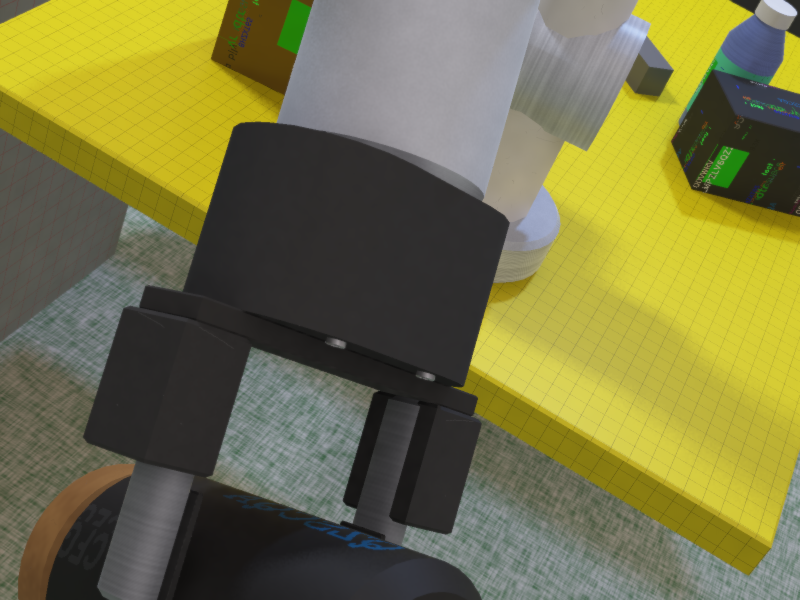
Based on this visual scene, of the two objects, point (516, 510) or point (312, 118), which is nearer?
point (312, 118)

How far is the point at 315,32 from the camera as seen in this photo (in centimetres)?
33.9

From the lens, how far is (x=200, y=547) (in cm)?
31.7

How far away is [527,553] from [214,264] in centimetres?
151.3

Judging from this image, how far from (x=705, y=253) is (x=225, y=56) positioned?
0.379 meters

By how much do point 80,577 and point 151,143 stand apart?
1.802ft

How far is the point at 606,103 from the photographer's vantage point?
2.554ft

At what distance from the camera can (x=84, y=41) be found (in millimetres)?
913

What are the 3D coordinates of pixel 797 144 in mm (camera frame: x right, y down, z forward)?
(309, -121, 1037)

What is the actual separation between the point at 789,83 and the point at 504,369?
630 mm

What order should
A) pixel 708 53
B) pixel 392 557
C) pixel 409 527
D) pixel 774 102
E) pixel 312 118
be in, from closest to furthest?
1. pixel 392 557
2. pixel 312 118
3. pixel 774 102
4. pixel 708 53
5. pixel 409 527

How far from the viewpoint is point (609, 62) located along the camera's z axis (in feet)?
2.540

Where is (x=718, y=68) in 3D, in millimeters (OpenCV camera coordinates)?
(261, -189, 1093)

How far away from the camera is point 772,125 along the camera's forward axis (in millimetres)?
1023

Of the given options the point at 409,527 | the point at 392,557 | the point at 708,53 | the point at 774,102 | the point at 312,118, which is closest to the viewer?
the point at 392,557

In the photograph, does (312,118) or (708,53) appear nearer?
(312,118)

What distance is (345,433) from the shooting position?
1827 mm

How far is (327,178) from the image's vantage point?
31.2cm

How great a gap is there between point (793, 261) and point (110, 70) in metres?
0.529

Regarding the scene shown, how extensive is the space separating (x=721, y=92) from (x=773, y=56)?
0.068 meters

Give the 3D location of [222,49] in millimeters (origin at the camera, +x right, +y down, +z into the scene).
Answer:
(-125, -177, 944)

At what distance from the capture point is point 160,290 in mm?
312

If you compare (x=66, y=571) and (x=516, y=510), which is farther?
(x=516, y=510)
